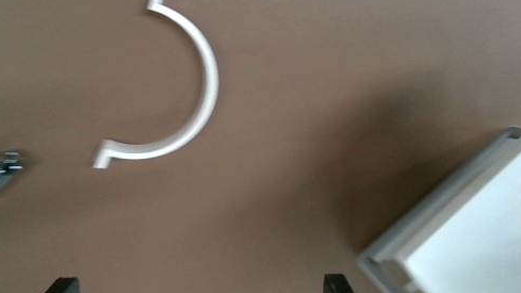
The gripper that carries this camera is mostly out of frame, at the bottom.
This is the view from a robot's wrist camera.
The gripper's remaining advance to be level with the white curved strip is 26 centimetres.
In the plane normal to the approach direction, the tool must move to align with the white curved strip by 11 centimetres to the left and 2 centimetres up.
